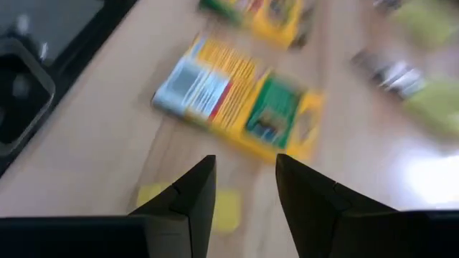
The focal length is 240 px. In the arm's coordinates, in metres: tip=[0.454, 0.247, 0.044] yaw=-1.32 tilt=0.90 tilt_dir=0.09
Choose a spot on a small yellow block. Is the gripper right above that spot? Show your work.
Small yellow block: pixel (226, 210)
Going straight down, the gripper lands at: (232, 189)
Offset right in the image ≈ -0.004 m
Offset up in the image ≈ -0.012 m
Image right, in the arm's axes = (cos(yaw), sin(yaw)) = (cos(-1.32), sin(-1.32)) = (0.248, -0.969)
Image up, in the arm's axes = (-sin(yaw), cos(yaw)) = (0.969, 0.248)
Move = offset right · image right + offset up · image up = -0.004 · (0.248, -0.969) + (-0.012) · (0.969, 0.248) = (-0.013, 0.001) m
New position = tip + move = (0.454, 0.247) + (-0.013, 0.001) = (0.441, 0.248) m
Distance to move = √((-0.013)² + 0.001²) = 0.013 m
Lined up (within 0.02 m)? 0.013 < 0.02, so yes
